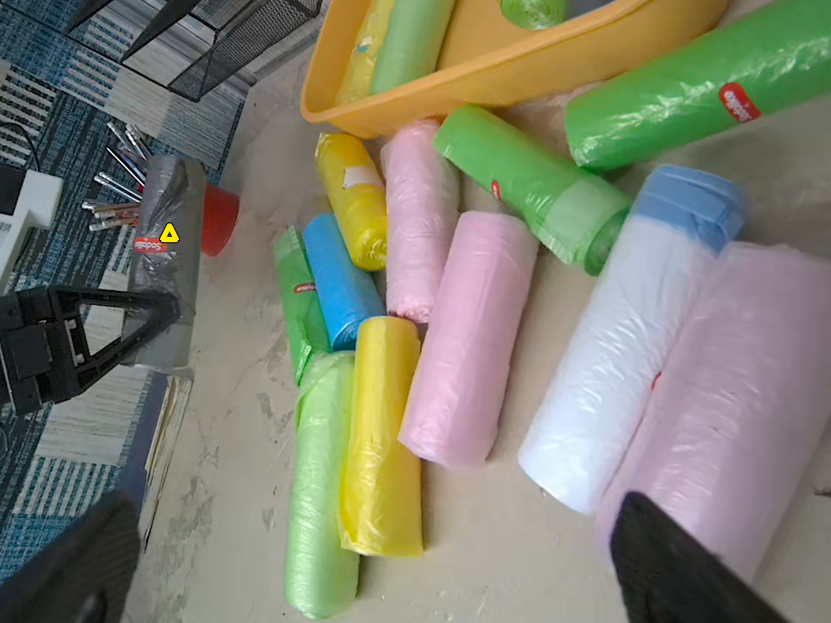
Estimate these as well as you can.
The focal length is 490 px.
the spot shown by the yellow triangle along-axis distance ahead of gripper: 25.0 centimetres.
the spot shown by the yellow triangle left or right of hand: Left.
